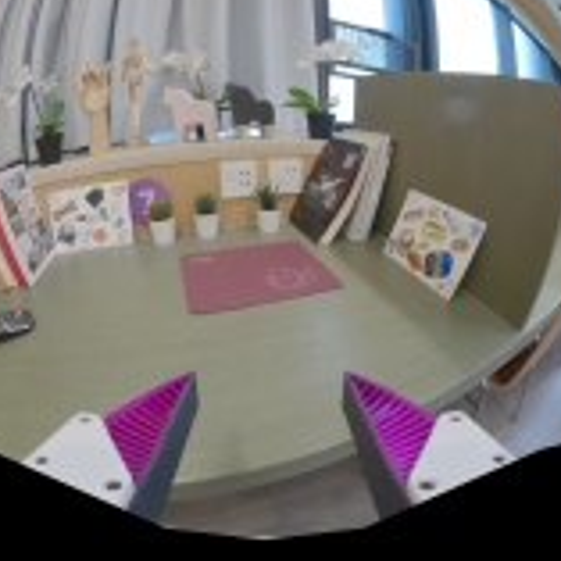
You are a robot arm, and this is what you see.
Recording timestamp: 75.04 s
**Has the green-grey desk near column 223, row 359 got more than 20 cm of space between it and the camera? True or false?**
true

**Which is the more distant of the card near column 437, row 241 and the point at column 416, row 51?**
The point at column 416, row 51, it's more distant.

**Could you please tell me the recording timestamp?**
75.04 s

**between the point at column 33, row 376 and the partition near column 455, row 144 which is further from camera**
The farther one is the partition near column 455, row 144.

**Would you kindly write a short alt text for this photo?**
A robot gripper faces a tidy curved desk decorated with plants, books and figurines.

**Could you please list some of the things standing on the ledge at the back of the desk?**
Wooden hand, wooden figure, horse figurines, potted orchids

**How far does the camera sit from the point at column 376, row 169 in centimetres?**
Around 63.5 cm.

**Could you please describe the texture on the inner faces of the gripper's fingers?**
The inner faces are magenta with a row of raised ridges.

